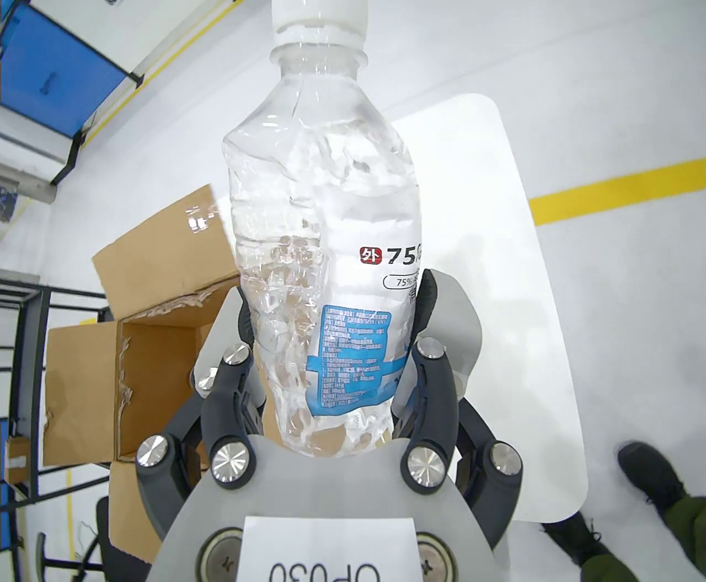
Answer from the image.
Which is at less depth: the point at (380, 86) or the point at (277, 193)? the point at (277, 193)
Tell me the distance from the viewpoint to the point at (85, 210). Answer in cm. 258 centimetres
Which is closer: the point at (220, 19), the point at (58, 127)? the point at (220, 19)
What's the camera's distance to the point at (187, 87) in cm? 204 centimetres
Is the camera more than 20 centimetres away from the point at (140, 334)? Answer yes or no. yes
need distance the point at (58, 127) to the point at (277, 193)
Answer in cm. 455 centimetres
